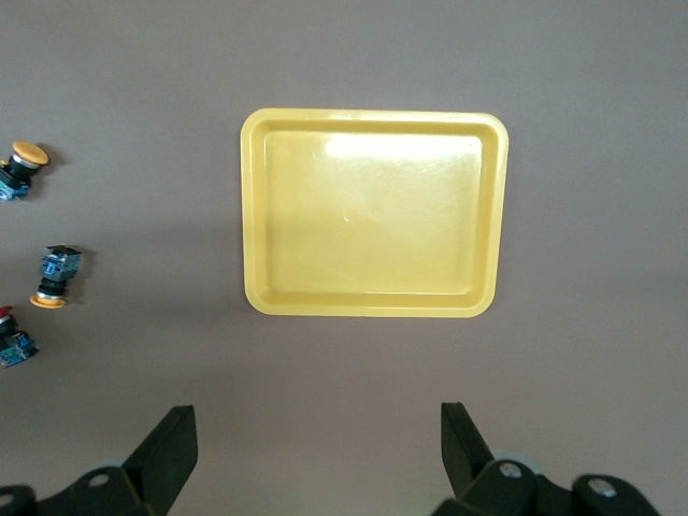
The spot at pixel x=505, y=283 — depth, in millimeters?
574 mm
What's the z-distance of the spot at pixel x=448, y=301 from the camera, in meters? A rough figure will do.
0.57 m
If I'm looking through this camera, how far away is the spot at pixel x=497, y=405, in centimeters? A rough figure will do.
61 cm
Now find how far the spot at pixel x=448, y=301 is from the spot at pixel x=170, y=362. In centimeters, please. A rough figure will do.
41 cm
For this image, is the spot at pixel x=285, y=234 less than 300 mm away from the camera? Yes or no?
No
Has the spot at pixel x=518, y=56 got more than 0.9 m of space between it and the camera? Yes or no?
No
